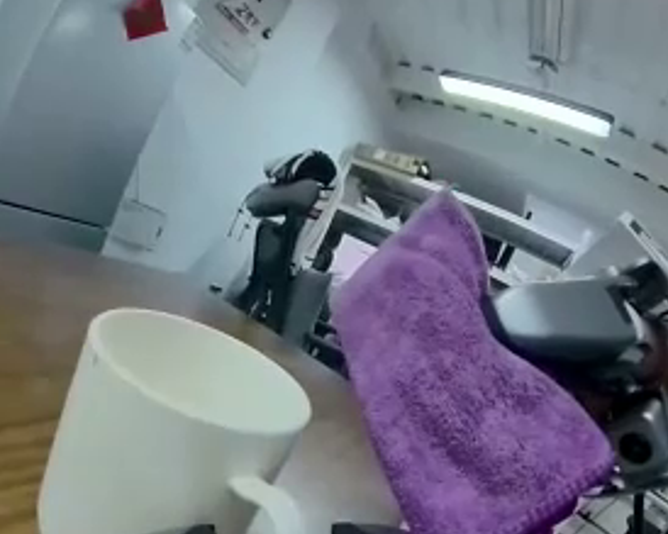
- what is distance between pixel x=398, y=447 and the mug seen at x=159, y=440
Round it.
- Approximately 8 cm
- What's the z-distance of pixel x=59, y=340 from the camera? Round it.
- Approximately 25 cm
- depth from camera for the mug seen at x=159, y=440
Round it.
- Approximately 8 cm
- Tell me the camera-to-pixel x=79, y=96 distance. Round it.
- Approximately 98 cm
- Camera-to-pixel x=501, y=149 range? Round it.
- Approximately 370 cm
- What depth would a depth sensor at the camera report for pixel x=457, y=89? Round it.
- Approximately 280 cm
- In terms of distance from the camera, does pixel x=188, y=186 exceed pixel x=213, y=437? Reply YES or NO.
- YES
